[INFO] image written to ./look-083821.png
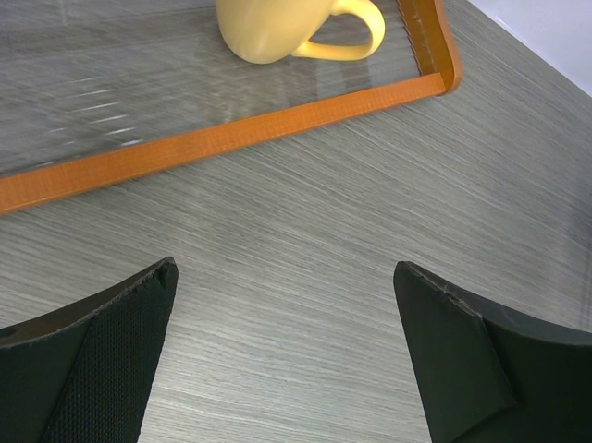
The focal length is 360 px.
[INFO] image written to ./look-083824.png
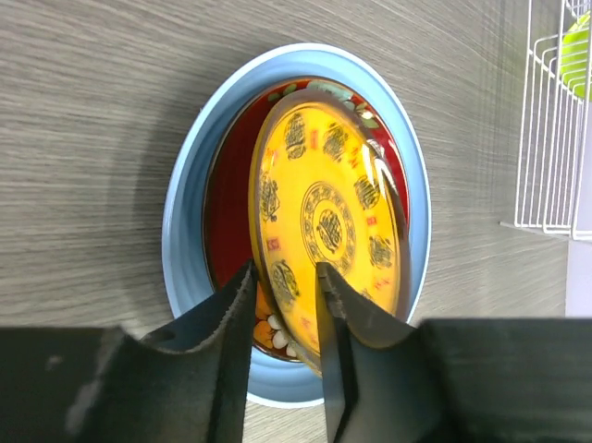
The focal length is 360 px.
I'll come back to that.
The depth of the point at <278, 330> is 18.5 cm.
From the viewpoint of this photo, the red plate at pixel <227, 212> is 15.8 cm away.
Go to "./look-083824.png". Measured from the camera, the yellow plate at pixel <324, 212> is 20.2 cm away.
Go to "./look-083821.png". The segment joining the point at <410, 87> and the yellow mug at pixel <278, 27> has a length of 15.9 cm.
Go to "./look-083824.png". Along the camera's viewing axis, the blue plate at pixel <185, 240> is 15.3 cm out.
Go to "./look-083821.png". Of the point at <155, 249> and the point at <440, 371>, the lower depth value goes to the point at <440, 371>.
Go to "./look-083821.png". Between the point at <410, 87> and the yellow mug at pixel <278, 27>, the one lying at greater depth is the point at <410, 87>.
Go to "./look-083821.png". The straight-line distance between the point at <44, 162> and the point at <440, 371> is 26.0 cm.
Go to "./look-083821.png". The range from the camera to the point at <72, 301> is 24.2 cm.
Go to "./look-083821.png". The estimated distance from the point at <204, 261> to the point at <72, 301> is 9.1 cm.
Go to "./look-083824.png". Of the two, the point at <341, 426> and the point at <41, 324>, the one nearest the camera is the point at <341, 426>.
